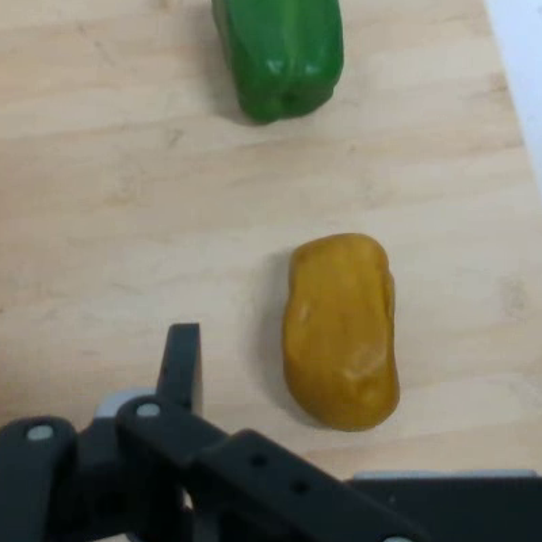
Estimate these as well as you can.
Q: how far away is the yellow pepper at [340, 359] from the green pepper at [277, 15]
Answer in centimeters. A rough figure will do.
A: 18
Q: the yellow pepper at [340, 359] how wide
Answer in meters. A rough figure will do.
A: 0.05
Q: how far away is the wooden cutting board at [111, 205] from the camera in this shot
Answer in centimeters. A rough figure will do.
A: 44
